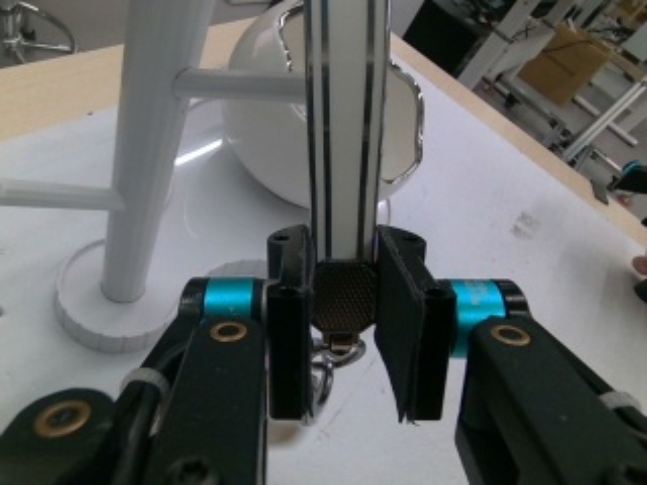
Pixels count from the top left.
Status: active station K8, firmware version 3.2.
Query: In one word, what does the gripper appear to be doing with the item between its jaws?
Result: Holding
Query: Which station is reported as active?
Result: Station K8
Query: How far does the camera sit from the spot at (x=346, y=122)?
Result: About 8.2 centimetres.
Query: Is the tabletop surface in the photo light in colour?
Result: Yes, the tabletop surface is white.
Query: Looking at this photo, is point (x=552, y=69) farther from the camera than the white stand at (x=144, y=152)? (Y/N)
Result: Y.
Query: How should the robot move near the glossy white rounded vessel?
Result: Slowly, avoiding any collision.
